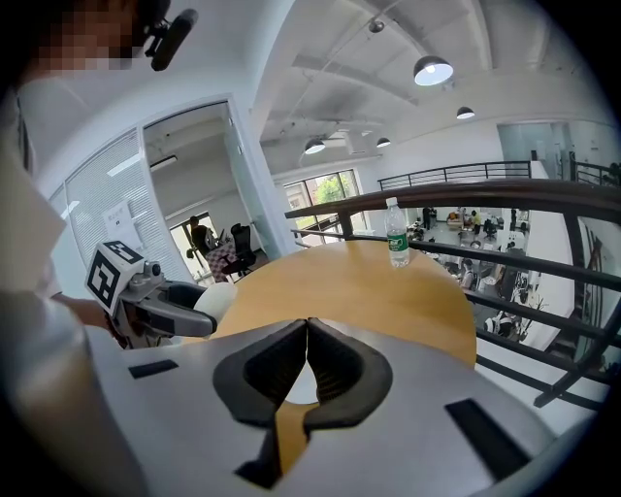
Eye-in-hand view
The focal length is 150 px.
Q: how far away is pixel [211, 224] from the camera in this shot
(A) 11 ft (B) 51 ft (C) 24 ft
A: (A)
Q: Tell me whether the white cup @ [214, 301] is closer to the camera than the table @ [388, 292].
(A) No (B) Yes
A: (B)
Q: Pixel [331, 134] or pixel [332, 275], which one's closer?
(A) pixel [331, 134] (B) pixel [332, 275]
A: (B)
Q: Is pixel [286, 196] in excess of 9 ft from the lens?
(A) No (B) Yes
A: (B)
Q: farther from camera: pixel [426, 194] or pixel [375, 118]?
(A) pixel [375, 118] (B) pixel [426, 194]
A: (A)
